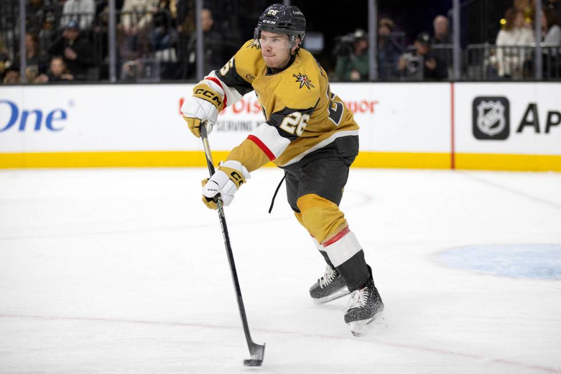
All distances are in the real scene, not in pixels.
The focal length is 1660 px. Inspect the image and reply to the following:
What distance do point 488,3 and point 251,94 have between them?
9.40ft

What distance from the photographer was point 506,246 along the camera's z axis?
9.41 meters

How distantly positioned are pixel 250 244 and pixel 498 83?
8217 millimetres

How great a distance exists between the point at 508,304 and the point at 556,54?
1112 cm

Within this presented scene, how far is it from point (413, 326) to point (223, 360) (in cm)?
108

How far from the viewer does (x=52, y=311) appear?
6645mm

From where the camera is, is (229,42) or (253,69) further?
(229,42)

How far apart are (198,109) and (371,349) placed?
4.09 ft

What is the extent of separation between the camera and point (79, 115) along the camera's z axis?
18672 millimetres

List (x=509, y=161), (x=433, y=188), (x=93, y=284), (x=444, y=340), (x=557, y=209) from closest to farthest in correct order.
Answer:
(x=444, y=340) → (x=93, y=284) → (x=557, y=209) → (x=433, y=188) → (x=509, y=161)

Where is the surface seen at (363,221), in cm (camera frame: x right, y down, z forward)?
(56, 23, 1131)

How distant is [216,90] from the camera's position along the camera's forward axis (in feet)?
21.5

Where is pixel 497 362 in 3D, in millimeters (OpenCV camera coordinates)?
(697, 562, 5320)

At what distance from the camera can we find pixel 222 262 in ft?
28.3

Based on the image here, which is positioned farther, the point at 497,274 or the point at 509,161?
the point at 509,161

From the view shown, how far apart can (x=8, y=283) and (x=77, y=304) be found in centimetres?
93

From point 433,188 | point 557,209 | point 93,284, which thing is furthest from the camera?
point 433,188

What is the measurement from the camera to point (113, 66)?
19234 mm

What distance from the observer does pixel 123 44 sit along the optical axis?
63.9ft

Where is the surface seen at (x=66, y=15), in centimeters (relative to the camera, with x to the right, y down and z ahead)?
(-252, -202, 1953)

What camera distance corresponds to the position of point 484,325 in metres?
6.25

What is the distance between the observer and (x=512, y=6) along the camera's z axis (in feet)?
59.6

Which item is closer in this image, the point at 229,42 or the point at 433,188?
the point at 433,188
